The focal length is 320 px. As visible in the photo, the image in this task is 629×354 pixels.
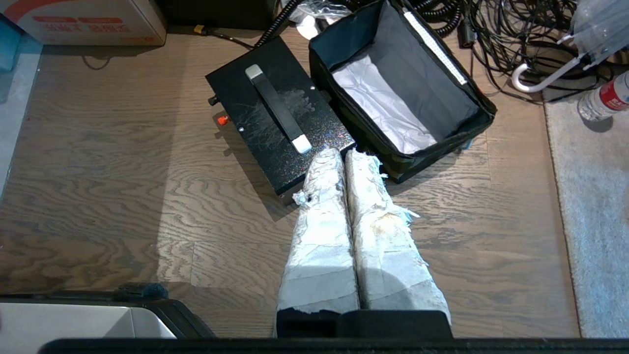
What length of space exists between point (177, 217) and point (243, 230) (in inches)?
5.76

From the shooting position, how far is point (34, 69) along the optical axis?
30.24 inches

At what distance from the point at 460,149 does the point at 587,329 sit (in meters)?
0.447

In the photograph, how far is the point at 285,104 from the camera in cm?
57.0

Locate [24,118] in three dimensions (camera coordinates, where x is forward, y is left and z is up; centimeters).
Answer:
(73.9, 67.2, 13.9)

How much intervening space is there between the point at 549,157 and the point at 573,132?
85 millimetres

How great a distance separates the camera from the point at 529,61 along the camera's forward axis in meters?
0.728

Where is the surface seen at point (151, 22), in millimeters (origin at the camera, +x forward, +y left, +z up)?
(709, 361, 349)

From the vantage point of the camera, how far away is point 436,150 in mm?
528

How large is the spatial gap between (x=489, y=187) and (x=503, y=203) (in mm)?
44

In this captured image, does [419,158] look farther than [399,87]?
No

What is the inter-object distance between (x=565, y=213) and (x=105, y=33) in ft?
3.615

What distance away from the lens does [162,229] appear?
669 millimetres

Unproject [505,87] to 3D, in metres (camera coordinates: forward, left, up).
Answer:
(0.724, -0.448, 0.211)

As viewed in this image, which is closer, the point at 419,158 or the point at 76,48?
the point at 419,158

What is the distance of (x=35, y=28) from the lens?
0.719 metres

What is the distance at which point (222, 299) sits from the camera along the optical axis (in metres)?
0.634

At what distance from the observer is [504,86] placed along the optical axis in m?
0.725

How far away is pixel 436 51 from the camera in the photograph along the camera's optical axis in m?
0.573

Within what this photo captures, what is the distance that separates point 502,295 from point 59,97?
1081 millimetres
